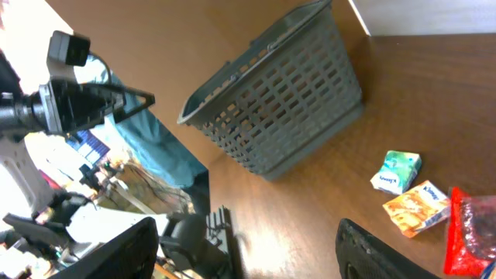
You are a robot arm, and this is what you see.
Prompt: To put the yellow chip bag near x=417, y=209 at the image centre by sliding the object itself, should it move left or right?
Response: left

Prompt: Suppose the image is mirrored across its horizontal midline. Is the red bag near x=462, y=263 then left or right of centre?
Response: right

